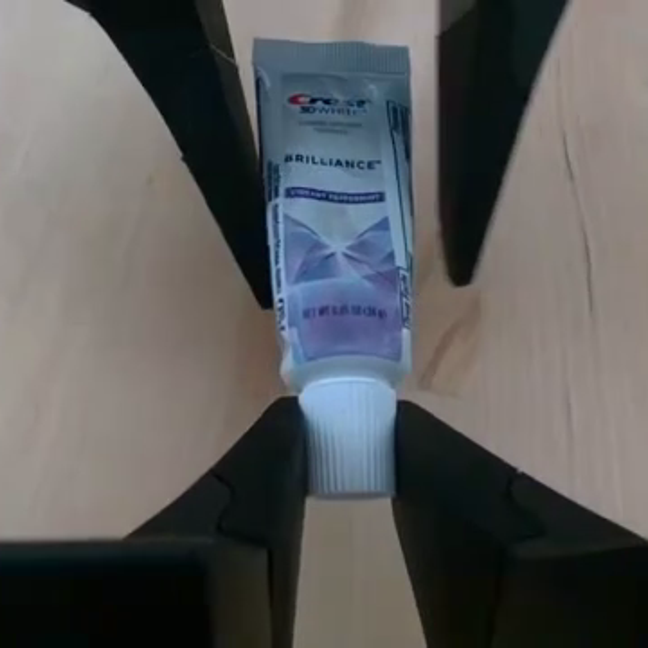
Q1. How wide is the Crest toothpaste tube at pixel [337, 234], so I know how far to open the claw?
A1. I'd say 25 millimetres.

